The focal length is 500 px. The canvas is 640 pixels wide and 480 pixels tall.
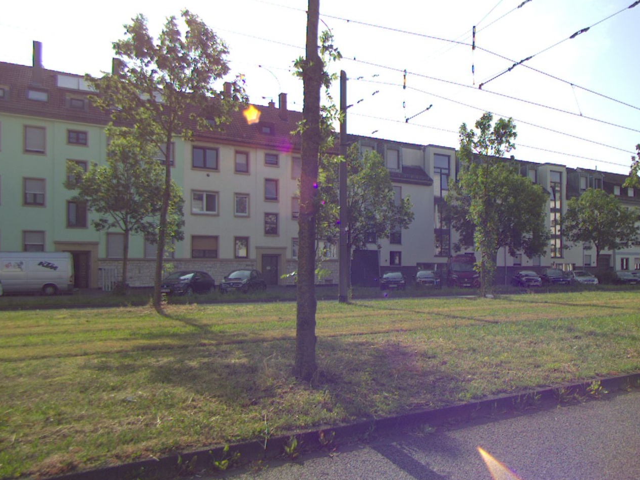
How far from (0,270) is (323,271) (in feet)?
95.5

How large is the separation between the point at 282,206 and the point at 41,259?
54.1 ft

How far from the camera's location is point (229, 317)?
38.9 ft

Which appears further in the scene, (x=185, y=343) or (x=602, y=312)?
(x=602, y=312)

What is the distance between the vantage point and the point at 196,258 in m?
36.5

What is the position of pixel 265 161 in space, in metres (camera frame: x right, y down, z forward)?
(-4.13, -5.75, 38.92)

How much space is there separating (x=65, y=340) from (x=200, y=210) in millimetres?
28851

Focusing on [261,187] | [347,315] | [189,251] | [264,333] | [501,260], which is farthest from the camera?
[501,260]

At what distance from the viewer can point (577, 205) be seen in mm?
44494

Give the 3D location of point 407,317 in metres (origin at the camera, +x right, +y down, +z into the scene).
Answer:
(2.08, 1.75, 11.56)

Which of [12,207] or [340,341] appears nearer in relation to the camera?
[340,341]

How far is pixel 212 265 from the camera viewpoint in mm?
36965

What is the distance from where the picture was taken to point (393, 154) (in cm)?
4509

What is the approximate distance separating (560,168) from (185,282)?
45.2 meters

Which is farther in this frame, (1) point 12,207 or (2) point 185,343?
(1) point 12,207

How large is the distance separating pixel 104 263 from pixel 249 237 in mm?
9961

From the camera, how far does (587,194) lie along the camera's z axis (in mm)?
41956

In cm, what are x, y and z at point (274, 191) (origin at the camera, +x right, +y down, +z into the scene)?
(-347, -359, 3920)

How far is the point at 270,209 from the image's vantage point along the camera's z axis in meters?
39.0

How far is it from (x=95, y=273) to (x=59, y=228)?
3.39 m

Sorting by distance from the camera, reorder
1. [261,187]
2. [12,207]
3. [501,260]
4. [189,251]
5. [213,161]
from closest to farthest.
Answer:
[12,207] < [189,251] < [261,187] < [213,161] < [501,260]

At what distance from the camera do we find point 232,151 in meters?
38.1

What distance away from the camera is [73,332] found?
9.51m
